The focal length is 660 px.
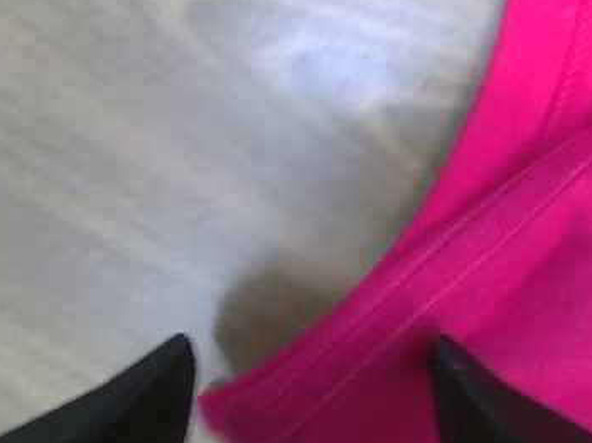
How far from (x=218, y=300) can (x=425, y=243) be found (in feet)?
0.172

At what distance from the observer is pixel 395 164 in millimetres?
149

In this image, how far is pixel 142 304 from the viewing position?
0.165 meters

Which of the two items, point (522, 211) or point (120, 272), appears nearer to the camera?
point (522, 211)

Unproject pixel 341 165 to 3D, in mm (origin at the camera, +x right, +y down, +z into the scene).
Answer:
(11, -12, 152)

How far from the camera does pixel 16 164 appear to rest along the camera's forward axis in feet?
0.545

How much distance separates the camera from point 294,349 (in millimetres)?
152

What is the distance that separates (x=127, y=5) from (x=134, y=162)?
35mm

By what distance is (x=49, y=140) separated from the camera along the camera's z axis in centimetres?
16.4

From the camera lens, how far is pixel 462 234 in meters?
0.140

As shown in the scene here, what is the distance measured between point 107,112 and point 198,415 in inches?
3.05

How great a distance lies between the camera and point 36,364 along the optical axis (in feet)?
0.566

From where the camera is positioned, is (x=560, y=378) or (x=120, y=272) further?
(x=120, y=272)

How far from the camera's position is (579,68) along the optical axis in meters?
0.136

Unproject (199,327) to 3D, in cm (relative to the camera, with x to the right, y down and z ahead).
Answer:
(-2.3, 2.6, 16.3)

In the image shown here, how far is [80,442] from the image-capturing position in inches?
3.39

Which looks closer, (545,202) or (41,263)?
(545,202)

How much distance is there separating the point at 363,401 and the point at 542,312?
0.045 meters

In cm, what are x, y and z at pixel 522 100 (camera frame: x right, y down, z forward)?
(4.8, -2.6, 13.9)

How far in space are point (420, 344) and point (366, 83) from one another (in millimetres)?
60

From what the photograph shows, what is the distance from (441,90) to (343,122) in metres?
0.023
